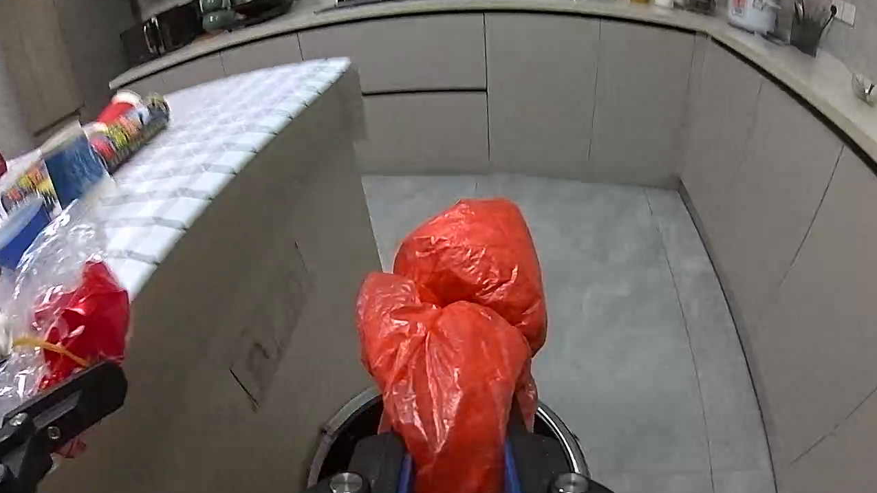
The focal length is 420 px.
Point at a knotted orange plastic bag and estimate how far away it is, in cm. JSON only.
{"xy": [450, 327], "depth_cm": 11.2}
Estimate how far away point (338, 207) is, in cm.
60.9
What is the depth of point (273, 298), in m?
0.453
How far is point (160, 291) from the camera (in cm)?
25.0
